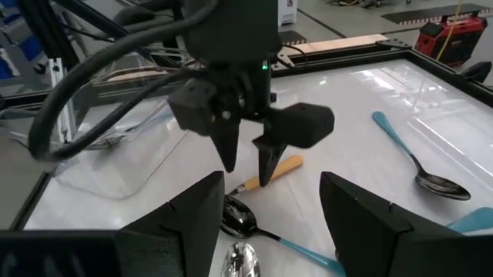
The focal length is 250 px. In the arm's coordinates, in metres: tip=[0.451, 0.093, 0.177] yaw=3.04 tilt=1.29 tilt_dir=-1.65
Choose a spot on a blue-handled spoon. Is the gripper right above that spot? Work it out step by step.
Blue-handled spoon: at (439, 185)
Spot straight below the gripper: below the picture
Gap right in the picture ≈ 0.200 m
Gap up in the picture ≈ 0.125 m
Picture right, in the arm's axes = (cos(yaw), sin(yaw)) = (cos(3.04), sin(3.04)) = (-0.995, 0.101)
Picture up, in the arm's axes = (-sin(yaw), cos(yaw)) = (-0.101, -0.995)
Move = gap right * picture right + gap up * picture up = 0.200 * (-0.995, 0.101) + 0.125 * (-0.101, -0.995) = (-0.212, -0.104) m
Goal = tip + move = (0.451, 0.093) + (-0.212, -0.104) = (0.239, -0.011) m
Distance to move = sqrt((-0.212)^2 + (-0.104)^2) = 0.236 m
Lined up (within 0.02 m)? 0.236 >= 0.02, so no
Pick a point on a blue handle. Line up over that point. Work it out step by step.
Blue handle: at (379, 116)
Spot straight below the gripper: below the picture
Gap right in the picture ≈ 0.193 m
Gap up in the picture ≈ 0.282 m
Picture right, in the arm's axes = (cos(yaw), sin(yaw)) = (cos(3.04), sin(3.04)) = (-0.995, 0.101)
Picture up, in the arm's axes = (-sin(yaw), cos(yaw)) = (-0.101, -0.995)
Move = gap right * picture right + gap up * picture up = 0.193 * (-0.995, 0.101) + 0.282 * (-0.101, -0.995) = (-0.221, -0.261) m
Goal = tip + move = (0.451, 0.093) + (-0.221, -0.261) = (0.230, -0.168) m
Distance to move = sqrt((-0.221)^2 + (-0.261)^2) = 0.342 m
Lined up before the move (within 0.02 m)? 0.342 >= 0.02, so no
